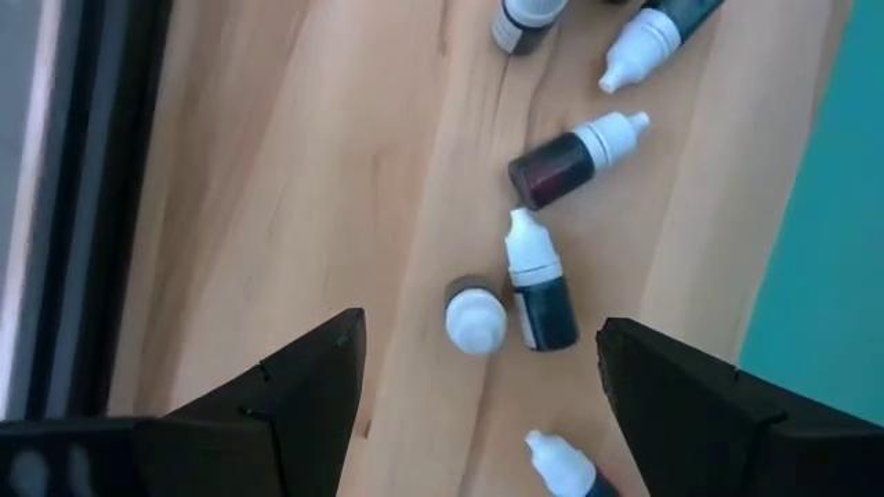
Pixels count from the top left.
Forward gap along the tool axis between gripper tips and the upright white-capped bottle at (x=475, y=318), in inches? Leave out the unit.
0.9
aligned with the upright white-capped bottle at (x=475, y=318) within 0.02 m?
yes
